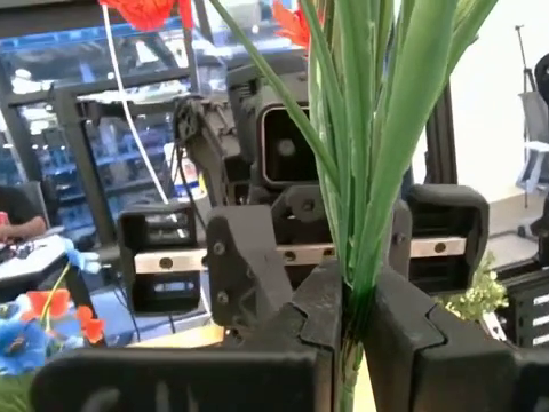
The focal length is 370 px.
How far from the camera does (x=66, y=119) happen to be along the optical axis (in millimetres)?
942

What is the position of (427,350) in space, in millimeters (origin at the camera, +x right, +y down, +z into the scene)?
(23, 22, 54)

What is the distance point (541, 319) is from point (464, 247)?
25.11 inches

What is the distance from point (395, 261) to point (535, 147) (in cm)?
295.6

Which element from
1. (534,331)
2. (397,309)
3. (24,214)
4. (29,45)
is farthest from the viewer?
(29,45)

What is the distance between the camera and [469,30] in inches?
3.12

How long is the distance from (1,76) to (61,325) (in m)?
3.408

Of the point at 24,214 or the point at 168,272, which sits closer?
the point at 168,272

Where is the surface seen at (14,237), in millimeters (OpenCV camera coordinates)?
(-1501, 183, 2253)

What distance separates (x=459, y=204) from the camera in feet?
0.631

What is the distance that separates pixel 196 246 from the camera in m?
0.206

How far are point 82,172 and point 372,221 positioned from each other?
1.027 metres

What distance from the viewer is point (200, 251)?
19.9 cm

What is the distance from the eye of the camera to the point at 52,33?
112.19 inches

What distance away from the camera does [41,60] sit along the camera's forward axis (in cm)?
293.9

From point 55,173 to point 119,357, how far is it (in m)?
3.520

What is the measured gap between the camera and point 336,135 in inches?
3.57

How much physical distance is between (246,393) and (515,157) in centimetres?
335.4

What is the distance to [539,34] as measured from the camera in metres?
2.529

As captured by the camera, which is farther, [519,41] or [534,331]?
[519,41]

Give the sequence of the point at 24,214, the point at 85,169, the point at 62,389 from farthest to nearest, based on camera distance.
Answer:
the point at 24,214
the point at 85,169
the point at 62,389

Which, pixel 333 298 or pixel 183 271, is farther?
pixel 183 271

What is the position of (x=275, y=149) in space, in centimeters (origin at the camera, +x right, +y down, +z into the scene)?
(0.1, -3.1, 20.7)
